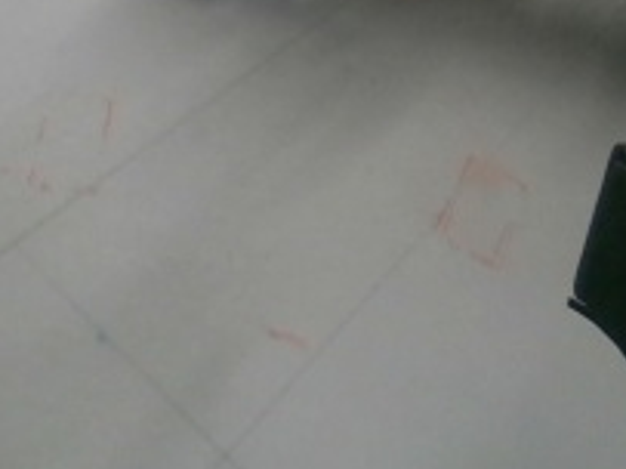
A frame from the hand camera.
Operator: So how far is the point at column 340, row 396 from the point at column 565, row 23? Measure in centimetres. Number only.
Robot: 22.6
Operator: From where this photo was taken, how far away is the point at column 593, row 177? Measure in centimetres. Number only.
Robot: 28.7
Operator: Where along the depth axis is the point at column 94, row 464, counting from the camera? Measure in centimetres. Number only.
Robot: 17.5
Operator: depth from camera for the point at column 41, row 334
Measure in centimetres. Number only.
Robot: 18.8
Operator: Say whether the point at column 340, row 396 is located less than 40 centimeters from the camera that shot this.
Robot: yes
Operator: Distance of the point at column 377, row 202 from the lens? Measure in centimetres. Number only.
Robot: 25.0
Operator: Checking: how far is the point at column 565, row 23 from my camera right now? Measure in centimetres. Number only.
Robot: 33.7
